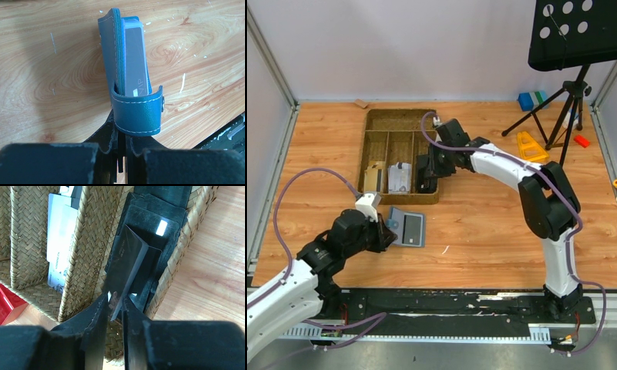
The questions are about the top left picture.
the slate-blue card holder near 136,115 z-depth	8.2 centimetres
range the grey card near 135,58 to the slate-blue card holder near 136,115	11.7 centimetres
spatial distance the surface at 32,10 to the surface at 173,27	19.2 centimetres
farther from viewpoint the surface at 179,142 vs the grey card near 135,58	the surface at 179,142
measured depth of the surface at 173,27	25.5 centimetres
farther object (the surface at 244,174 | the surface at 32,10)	the surface at 32,10
